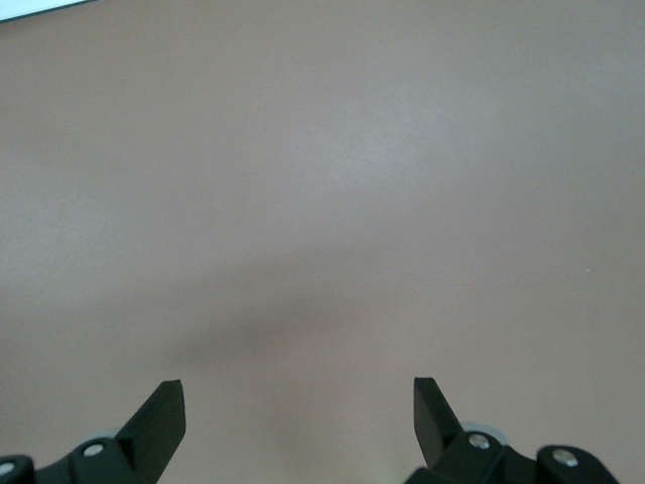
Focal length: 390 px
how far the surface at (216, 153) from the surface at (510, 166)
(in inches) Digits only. 18.3
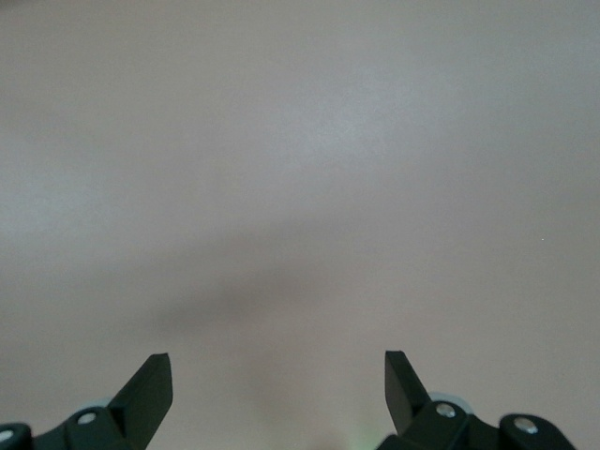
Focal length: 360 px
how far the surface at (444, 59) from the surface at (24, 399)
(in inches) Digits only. 38.1
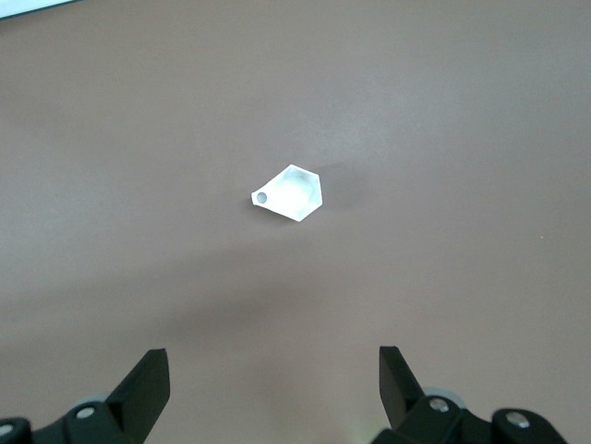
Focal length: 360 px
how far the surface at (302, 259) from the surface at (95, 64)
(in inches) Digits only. 19.8
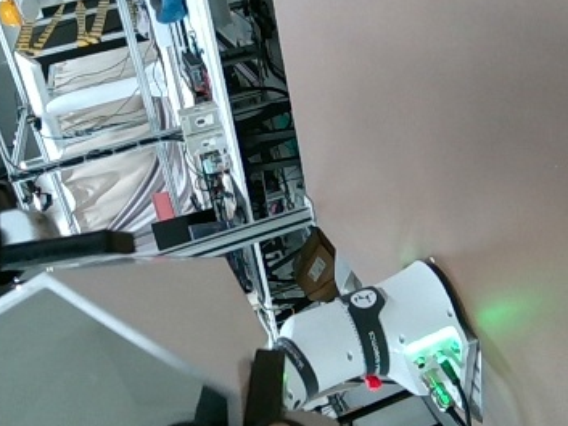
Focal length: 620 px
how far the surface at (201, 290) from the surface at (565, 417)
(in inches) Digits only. 24.9
